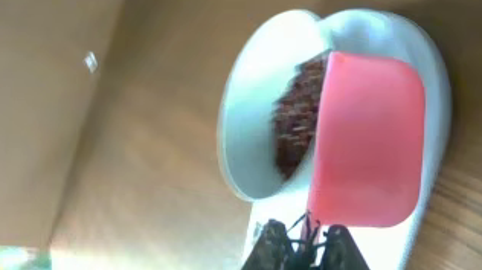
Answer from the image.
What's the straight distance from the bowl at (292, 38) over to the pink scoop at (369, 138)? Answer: Going straight from the bowl at (292, 38) to the pink scoop at (369, 138) covers 24.6 centimeters.
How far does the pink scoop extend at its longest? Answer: A ruler laid along the pink scoop would read about 3.4 centimeters.
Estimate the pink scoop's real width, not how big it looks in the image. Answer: To grasp the pink scoop, the gripper must open about 2.2 centimeters.
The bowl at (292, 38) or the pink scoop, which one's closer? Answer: Between the pink scoop and the bowl at (292, 38), the one closer to the camera is the pink scoop.
